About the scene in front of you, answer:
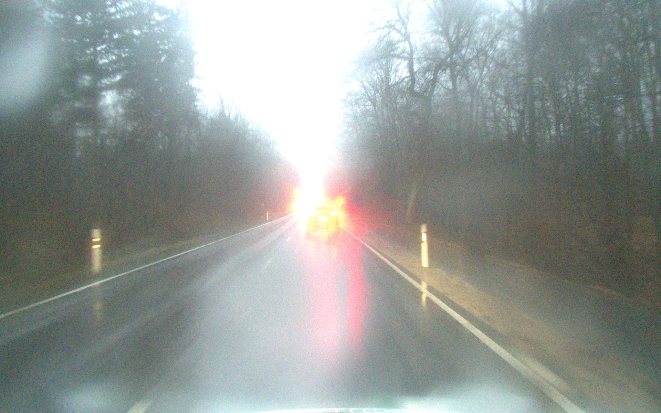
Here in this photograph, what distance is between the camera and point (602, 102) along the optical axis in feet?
55.3

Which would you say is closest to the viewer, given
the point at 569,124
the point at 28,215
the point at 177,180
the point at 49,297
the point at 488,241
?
the point at 49,297

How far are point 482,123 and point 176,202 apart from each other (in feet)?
80.5

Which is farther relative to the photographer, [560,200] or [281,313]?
[560,200]

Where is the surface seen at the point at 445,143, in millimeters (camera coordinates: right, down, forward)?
(7839, -4113, 39847)

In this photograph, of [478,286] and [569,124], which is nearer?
[478,286]

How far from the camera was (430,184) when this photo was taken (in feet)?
129

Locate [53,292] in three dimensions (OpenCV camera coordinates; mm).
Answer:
(-5675, 1718, 11169)

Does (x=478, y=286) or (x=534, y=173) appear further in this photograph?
(x=534, y=173)

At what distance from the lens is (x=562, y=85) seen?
1933 cm

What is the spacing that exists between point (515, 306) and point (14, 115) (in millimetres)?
16393

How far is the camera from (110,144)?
34017 millimetres

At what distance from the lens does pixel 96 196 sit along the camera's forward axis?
34.9 metres

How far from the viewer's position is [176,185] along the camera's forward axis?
4365 centimetres

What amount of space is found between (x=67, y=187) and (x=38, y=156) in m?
6.40

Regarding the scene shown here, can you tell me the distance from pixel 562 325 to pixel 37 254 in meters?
25.4

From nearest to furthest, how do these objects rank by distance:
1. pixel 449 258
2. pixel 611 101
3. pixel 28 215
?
pixel 449 258 < pixel 611 101 < pixel 28 215

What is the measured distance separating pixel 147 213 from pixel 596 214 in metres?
30.9

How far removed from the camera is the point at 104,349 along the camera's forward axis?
20.0ft

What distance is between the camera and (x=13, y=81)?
22.9 meters

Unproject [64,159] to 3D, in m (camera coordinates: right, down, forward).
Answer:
(-14.44, -2.20, 29.54)

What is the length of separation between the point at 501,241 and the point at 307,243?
9.17m

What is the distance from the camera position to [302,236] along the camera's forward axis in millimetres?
27631
